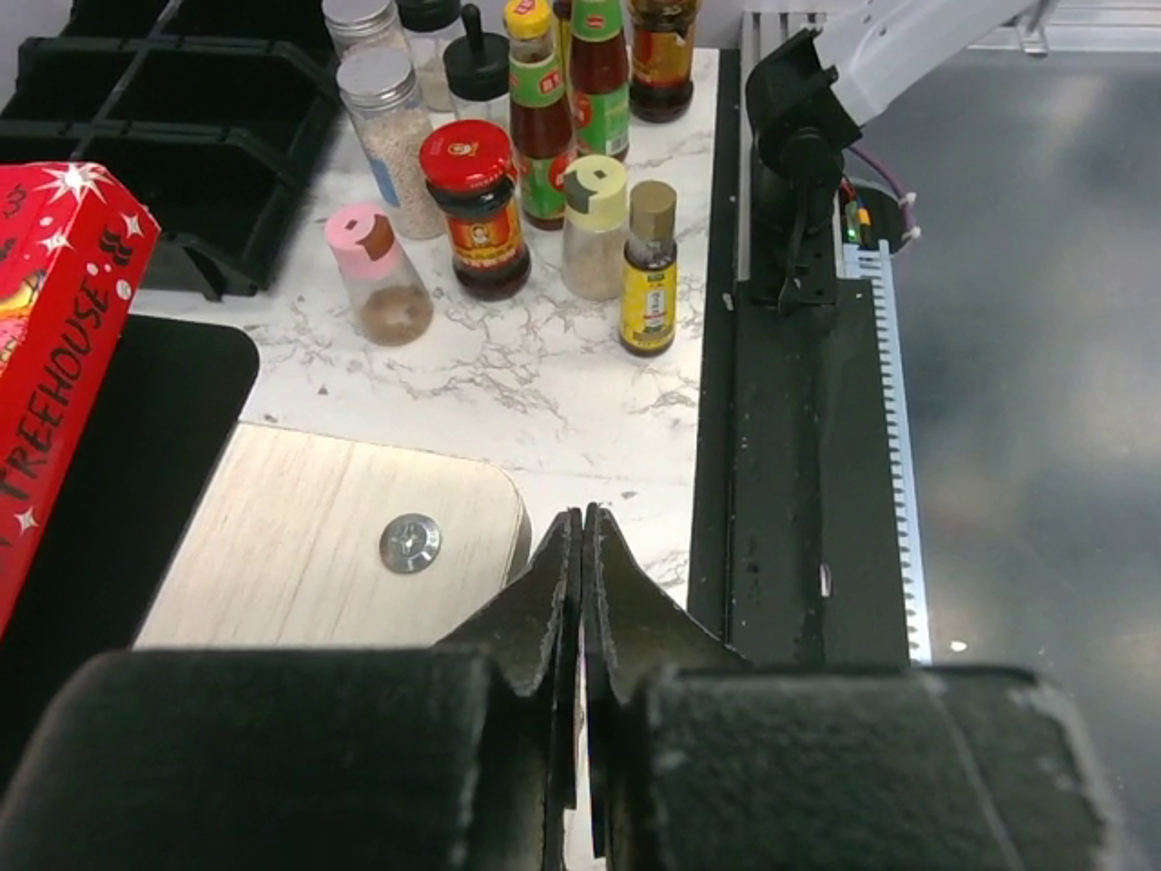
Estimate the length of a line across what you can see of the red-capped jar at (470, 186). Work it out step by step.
Actual size ~ 13.9 cm
Opposite edges: (460, 122), (490, 299)
Size in the image = sqrt((490 - 460)**2 + (299 - 122)**2) = 180 px
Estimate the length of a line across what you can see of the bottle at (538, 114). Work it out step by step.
Actual size ~ 4.3 cm
Opposite edges: (512, 116), (568, 112)
Size in the image = sqrt((568 - 512)**2 + (116 - 112)**2) = 56 px
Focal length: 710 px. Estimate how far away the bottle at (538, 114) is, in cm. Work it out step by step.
Depth = focal length * actual size / size in the image = 710 * 4.3 / 56 = 54.5 cm
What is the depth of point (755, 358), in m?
0.564
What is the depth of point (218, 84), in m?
0.689
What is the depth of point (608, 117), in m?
0.625
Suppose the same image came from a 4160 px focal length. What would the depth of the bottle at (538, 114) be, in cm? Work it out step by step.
Depth = focal length * actual size / size in the image = 4160 * 4.3 / 56 = 319.4 cm
